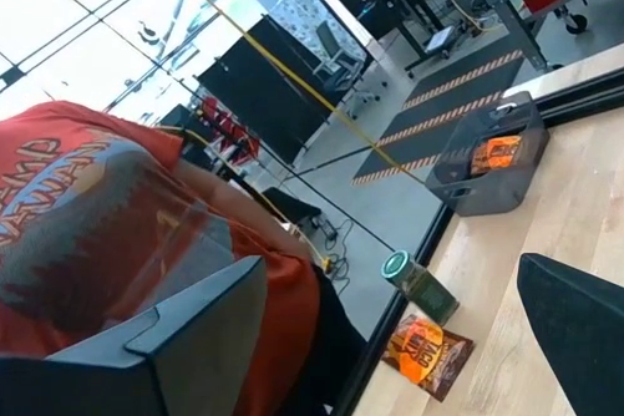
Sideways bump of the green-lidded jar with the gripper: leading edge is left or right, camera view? Right.
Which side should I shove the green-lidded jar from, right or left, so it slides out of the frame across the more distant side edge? Right.
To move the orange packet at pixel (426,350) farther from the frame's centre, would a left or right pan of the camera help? Left.
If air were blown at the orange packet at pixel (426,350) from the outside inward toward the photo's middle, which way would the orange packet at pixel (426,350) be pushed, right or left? Left.
